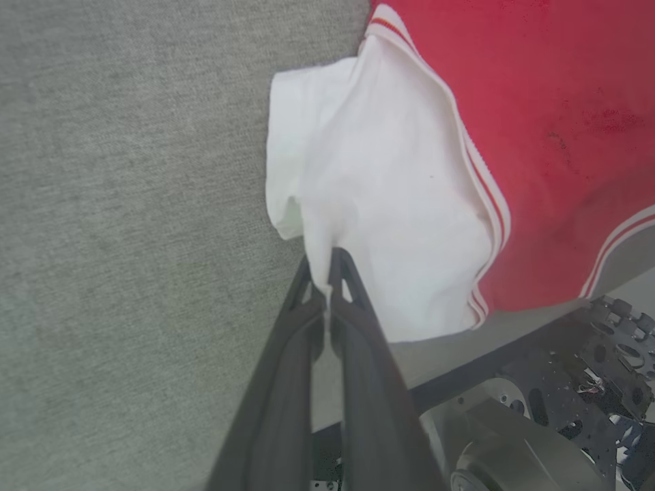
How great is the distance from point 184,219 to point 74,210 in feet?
0.130

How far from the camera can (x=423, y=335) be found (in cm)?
15.6

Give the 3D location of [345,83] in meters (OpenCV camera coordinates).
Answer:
(0.008, -0.070, 0.140)

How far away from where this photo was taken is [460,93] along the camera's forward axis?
0.505 feet

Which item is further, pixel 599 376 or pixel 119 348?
pixel 599 376

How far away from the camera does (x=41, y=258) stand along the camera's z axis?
4.98 inches

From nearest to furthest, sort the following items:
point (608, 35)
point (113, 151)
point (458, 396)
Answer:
1. point (113, 151)
2. point (608, 35)
3. point (458, 396)

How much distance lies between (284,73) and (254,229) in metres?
0.067

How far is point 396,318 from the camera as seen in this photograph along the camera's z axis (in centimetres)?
14.9

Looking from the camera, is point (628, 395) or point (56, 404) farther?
point (628, 395)

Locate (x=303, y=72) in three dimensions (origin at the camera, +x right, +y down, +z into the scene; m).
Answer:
(-0.010, -0.074, 0.140)

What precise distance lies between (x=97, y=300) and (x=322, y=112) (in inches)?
4.64

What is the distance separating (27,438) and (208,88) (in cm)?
15.9

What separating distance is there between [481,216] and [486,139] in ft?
0.127

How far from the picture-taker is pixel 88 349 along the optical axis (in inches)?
5.28

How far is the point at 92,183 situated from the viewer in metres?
0.128

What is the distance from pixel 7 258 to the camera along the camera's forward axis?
0.406 ft

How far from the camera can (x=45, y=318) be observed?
0.424 feet

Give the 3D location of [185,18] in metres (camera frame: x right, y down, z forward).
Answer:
(-0.057, -0.092, 0.131)

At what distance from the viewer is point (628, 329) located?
1.513 ft

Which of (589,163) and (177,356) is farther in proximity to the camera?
(589,163)

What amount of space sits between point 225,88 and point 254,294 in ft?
0.287

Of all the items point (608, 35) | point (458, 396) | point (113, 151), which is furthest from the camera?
point (458, 396)
